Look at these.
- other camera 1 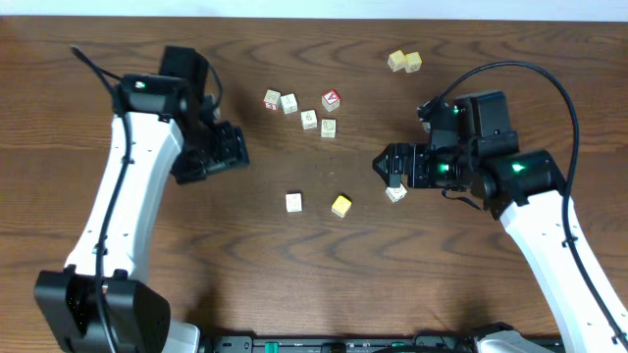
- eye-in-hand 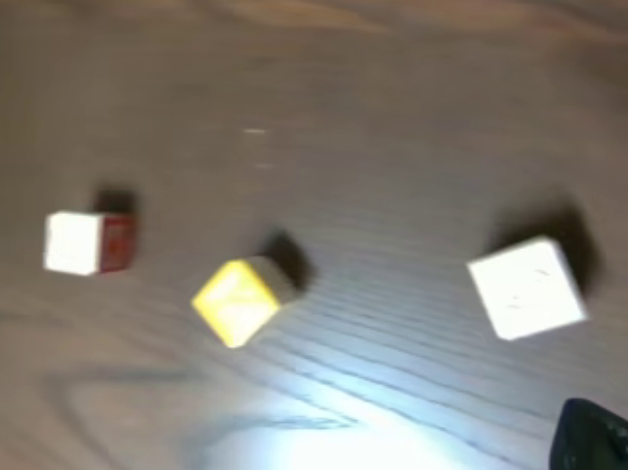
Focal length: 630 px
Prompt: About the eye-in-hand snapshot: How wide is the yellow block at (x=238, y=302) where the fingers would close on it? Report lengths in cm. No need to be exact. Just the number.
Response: 4

